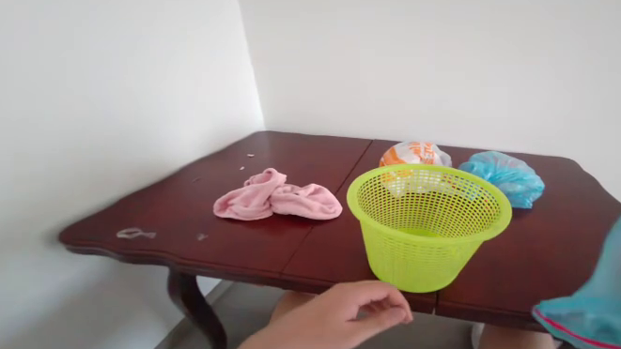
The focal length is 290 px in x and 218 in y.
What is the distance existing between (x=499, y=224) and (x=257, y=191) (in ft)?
1.790

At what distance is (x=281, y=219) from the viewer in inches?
29.55

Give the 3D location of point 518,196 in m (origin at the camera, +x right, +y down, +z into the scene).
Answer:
(0.546, 0.083, 0.678)

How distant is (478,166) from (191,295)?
889mm

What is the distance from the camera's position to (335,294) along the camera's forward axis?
0.368 m

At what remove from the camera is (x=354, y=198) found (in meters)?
0.456

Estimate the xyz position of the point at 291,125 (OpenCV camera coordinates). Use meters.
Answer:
(-0.078, -0.296, 1.376)

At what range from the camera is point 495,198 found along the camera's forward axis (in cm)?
41.8

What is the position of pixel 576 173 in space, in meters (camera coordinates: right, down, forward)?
(0.920, 0.002, 0.835)

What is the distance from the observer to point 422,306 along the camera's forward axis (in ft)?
1.682

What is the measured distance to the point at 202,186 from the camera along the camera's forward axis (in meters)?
0.977

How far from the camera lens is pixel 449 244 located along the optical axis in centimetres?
37.6

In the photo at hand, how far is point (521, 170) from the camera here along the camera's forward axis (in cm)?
68.2

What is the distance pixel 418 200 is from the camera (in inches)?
16.75

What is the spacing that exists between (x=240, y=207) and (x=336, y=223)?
236 millimetres

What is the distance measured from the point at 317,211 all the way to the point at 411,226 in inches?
14.07

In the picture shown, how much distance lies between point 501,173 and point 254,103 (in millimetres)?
1049
